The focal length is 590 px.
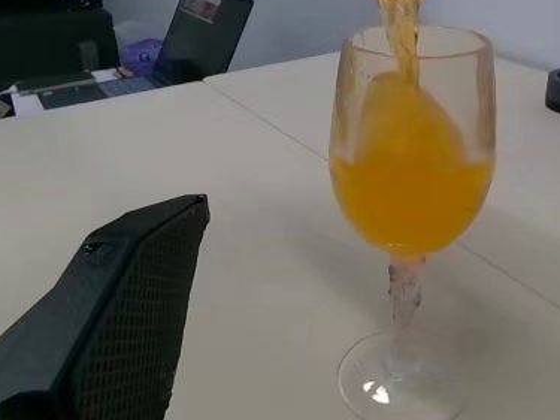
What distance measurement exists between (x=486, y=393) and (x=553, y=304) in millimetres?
86

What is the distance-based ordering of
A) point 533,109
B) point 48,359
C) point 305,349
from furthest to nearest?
point 533,109
point 305,349
point 48,359

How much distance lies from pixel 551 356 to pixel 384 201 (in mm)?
147

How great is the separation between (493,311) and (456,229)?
0.123 m

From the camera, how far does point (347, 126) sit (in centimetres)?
22.3

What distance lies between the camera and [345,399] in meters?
0.289

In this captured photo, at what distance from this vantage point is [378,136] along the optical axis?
215 millimetres

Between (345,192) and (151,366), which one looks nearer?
(151,366)

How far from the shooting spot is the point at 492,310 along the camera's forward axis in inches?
13.17

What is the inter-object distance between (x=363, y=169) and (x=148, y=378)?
0.157m

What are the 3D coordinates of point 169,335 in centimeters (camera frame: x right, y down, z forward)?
(-1.5, 1.7, 8.6)

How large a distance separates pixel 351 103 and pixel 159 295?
0.151 m

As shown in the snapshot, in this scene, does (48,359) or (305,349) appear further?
(305,349)

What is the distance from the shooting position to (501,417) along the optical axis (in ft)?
0.887

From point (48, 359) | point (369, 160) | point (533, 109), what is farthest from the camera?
point (533, 109)

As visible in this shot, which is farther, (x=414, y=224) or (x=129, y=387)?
(x=414, y=224)

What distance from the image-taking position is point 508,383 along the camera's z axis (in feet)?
0.942

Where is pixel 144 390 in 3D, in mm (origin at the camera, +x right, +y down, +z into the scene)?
(-17, 22, 78)

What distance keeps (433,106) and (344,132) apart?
0.036m

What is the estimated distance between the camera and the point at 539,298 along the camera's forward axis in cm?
34.0

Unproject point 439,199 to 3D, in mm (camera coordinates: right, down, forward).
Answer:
(61, -4, 222)

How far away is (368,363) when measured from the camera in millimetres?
308

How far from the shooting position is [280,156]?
1.780 feet
